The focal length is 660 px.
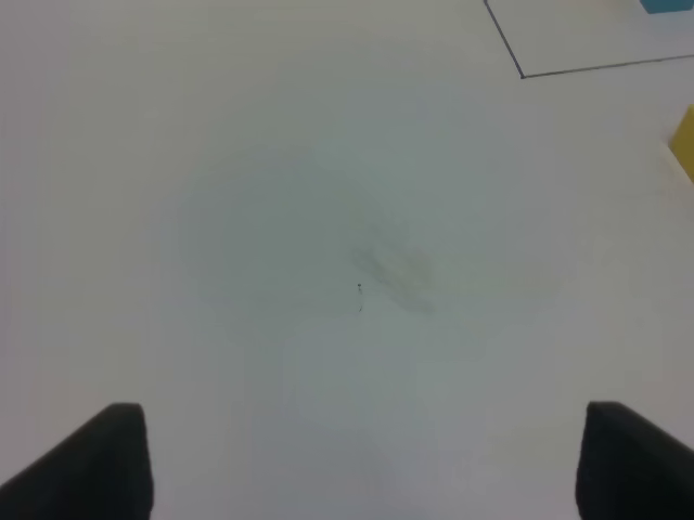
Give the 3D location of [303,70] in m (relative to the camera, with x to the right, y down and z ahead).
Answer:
(-0.032, -0.140, 0.500)

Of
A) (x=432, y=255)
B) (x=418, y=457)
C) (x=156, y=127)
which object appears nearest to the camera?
(x=418, y=457)

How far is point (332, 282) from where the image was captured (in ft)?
1.288

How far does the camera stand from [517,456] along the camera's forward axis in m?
0.333

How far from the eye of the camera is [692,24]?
52.0 cm

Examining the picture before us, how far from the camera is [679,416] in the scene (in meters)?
0.342

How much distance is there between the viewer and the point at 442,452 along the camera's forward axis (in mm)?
335

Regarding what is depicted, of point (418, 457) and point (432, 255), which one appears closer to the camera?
point (418, 457)

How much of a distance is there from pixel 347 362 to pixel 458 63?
0.259m

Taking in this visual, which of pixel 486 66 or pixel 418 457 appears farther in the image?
pixel 486 66

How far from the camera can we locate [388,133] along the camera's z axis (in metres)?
0.460

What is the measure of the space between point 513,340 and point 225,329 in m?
0.163

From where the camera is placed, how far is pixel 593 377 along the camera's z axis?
0.356 meters

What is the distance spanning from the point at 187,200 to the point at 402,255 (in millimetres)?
146

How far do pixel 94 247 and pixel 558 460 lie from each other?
294 millimetres

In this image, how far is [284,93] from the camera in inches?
19.15

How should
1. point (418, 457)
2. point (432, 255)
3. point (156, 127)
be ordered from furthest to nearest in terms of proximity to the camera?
point (156, 127), point (432, 255), point (418, 457)

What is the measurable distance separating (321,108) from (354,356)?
0.198m

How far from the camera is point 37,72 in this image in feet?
1.668

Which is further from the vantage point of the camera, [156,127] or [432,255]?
[156,127]

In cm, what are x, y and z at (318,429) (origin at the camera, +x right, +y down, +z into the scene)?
(-1.4, 9.0, 34.3)

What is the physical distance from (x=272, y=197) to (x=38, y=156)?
16.8 centimetres

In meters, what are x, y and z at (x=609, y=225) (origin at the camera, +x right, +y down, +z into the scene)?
(0.164, -0.019, 0.411)
